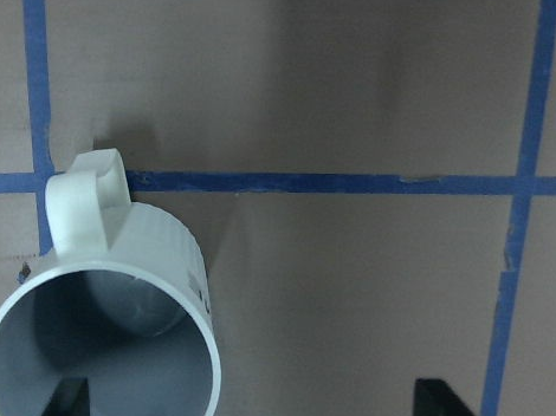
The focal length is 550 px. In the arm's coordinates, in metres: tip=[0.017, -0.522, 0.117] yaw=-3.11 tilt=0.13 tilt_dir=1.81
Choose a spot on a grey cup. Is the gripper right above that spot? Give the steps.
Grey cup: pixel (107, 359)
Where the gripper would land: (223, 259)
Offset right in the picture ≈ -0.057 m
Offset up in the picture ≈ -0.043 m
Picture right, in the arm's axes = (cos(yaw), sin(yaw)) = (cos(-3.11), sin(-3.11)) = (-1.000, -0.032)
Picture up, in the arm's axes = (-sin(yaw), cos(yaw)) = (0.032, -1.000)
Move = offset right * picture right + offset up * picture up = -0.057 * (-1.000, -0.032) + (-0.043) * (0.032, -1.000) = (0.056, 0.045) m
New position = tip + move = (0.017, -0.522) + (0.056, 0.045) = (0.073, -0.477) m
Length of the move = sqrt(0.056^2 + 0.045^2) = 0.072 m
Lined up (within 0.02 m)? 0.072 >= 0.02, so no
